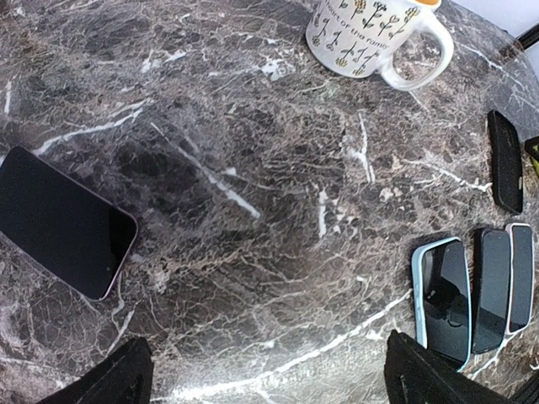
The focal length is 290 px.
Along the gripper's forward direction, how far do the fingertips have left to the mug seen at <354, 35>? Tell me briefly.
Roughly 18.5 cm.

How far from the camera would you say the black rubber phone case seen at <508, 191> is? Tell me briefly.
Its depth is about 29.6 cm.

Give the vertical distance between the gripper's pointing direction and the mug in the hand-mounted camera view. Tell me briefly.
Should be 13.2 cm up.

lateral delta fingertips to the black rubber phone case seen at <508, 191>
Tell me briefly.
Close to 33.3 cm to the right.

Does the end effector need a leftward or rightward shift to align with the mug? Tell me briefly.
Hmm, right.

